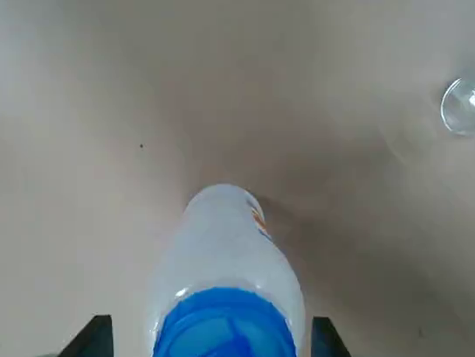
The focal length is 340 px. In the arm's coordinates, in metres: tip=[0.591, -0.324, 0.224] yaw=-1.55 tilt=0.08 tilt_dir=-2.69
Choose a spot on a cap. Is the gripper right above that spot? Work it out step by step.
Cap: pixel (224, 356)
Going straight down, the gripper lands at: (214, 322)
Gap right in the image ≈ 0.005 m
Gap up in the image ≈ 0.011 m (measured parallel to the ground, though from here the point appears below the landing spot)
Image right, in the arm's axes = (cos(yaw), sin(yaw)) = (cos(-1.55), sin(-1.55)) = (0.021, -1.000)
Image up, in the arm's axes = (-sin(yaw), cos(yaw)) = (1.000, 0.021)
Move = gap right × image right + gap up × image up = 0.005 × (0.021, -1.000) + 0.011 × (1.000, 0.021) = (0.011, -0.005) m
Target = tip + move = (0.591, -0.324) + (0.011, -0.005) = (0.602, -0.329) m
Length of the move = √(0.011² + (-0.005)²) = 0.012 m
Lined up (within 0.02 m)? 0.012 < 0.02, so yes
